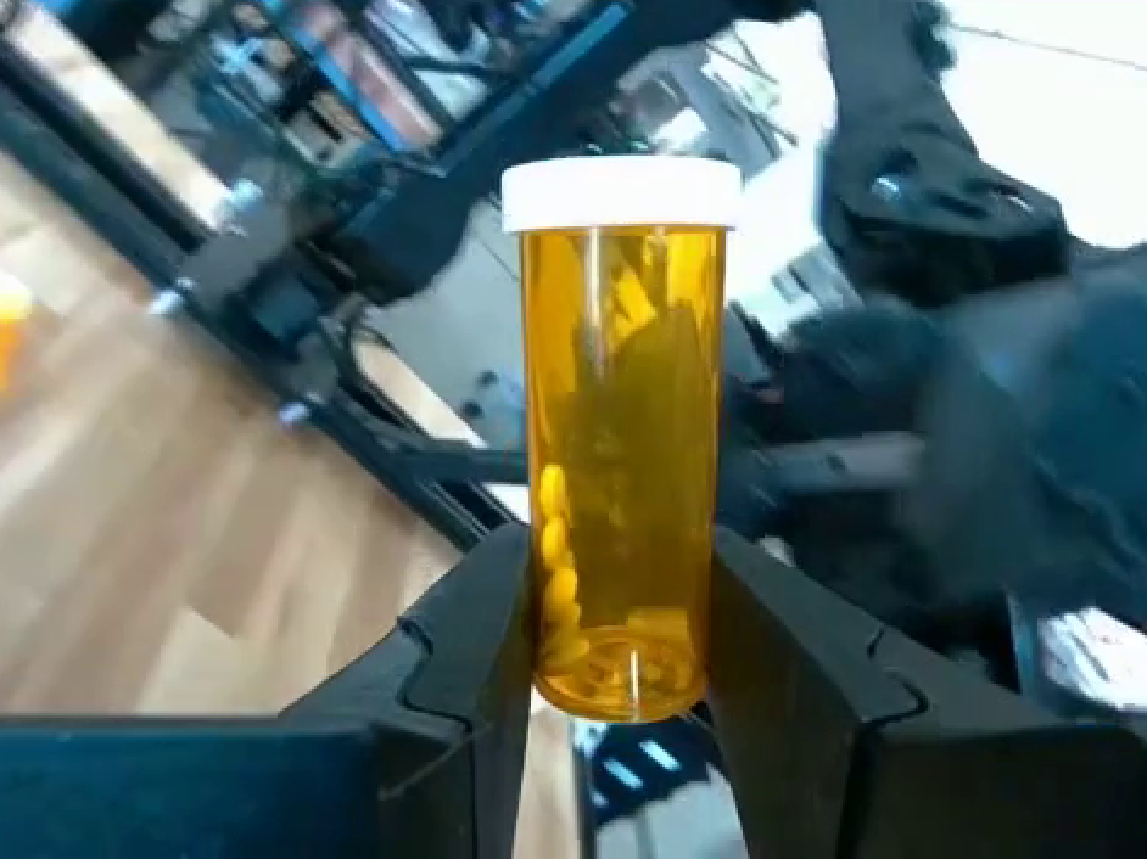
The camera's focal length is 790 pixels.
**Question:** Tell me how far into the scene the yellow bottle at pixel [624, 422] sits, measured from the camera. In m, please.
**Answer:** 0.089

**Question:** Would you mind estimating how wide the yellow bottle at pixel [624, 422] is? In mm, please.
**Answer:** 23

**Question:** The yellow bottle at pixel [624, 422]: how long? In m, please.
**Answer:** 0.065

